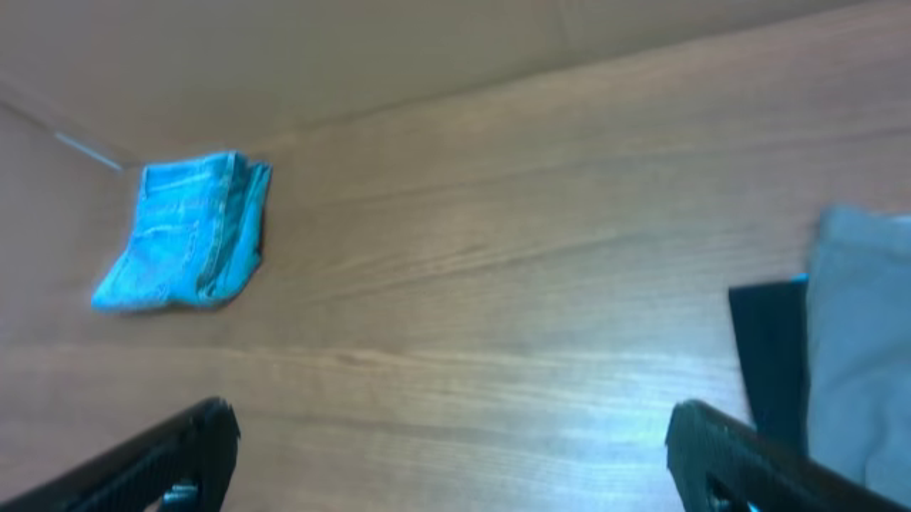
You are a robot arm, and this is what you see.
Lateral shift needed to align the end effector with the grey fabric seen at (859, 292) in centimetres?
Around 28.7 cm right.
I need the approach-axis distance from the fingertips to the grey fabric. (Unit: centimetres)
Around 21.4 cm to go.
